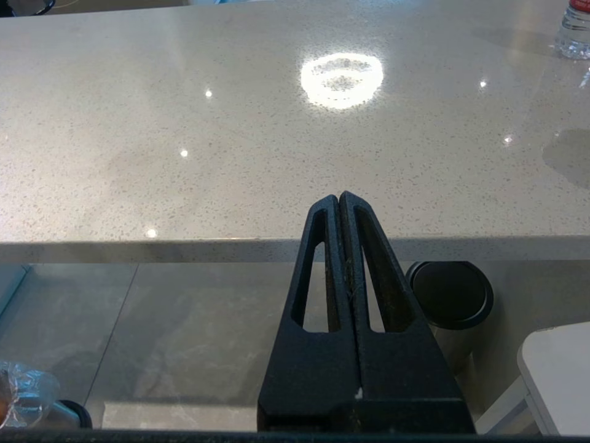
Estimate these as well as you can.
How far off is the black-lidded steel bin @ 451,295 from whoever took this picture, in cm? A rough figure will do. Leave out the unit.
88
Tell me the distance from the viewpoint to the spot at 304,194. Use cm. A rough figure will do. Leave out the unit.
40
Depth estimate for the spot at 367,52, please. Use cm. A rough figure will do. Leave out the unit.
58
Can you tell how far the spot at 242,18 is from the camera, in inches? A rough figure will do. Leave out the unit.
28
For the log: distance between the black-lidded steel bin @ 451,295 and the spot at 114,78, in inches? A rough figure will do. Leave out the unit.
31
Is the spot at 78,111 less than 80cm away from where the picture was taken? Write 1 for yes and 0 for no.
1
